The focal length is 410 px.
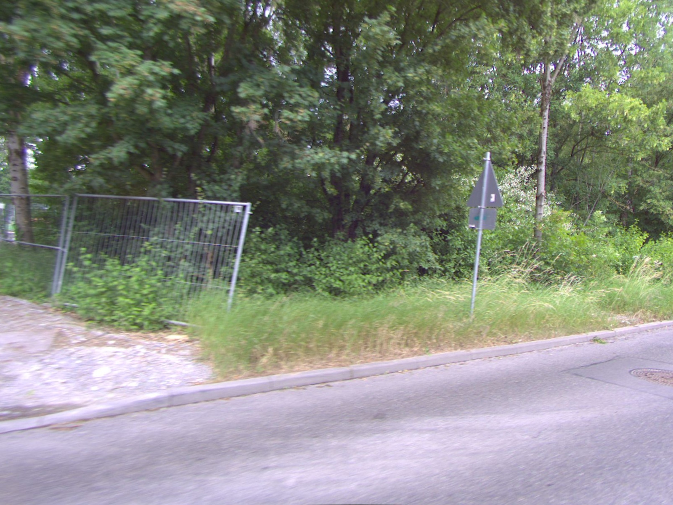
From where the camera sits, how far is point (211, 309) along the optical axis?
5.57 m

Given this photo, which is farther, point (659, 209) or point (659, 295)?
point (659, 209)

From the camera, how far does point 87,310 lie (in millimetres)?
6517

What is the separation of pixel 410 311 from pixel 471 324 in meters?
1.15

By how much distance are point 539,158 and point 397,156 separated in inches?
196

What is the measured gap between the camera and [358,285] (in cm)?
763

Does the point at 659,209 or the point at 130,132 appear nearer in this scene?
the point at 130,132

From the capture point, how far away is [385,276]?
29.0ft

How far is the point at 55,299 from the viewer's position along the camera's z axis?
7.14 meters

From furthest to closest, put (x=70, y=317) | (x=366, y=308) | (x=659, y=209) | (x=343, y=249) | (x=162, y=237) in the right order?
(x=659, y=209) > (x=343, y=249) > (x=162, y=237) > (x=70, y=317) > (x=366, y=308)

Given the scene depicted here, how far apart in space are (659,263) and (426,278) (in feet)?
28.6

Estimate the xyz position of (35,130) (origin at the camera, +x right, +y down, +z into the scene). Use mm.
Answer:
(-4177, -1634, 6013)

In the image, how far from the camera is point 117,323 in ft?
20.3

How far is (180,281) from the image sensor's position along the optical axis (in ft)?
22.0

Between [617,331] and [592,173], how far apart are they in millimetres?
19460

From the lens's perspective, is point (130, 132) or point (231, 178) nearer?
point (130, 132)

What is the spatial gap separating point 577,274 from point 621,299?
5.19 ft

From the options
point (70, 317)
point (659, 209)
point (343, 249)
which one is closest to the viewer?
point (70, 317)

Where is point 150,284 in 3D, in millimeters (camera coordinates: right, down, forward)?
(-2865, 468, 6559)

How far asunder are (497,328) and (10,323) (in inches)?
273

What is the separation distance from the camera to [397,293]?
23.3 ft

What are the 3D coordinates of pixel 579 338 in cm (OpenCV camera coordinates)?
(434, 147, 716)

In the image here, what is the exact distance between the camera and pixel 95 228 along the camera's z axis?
11445 millimetres
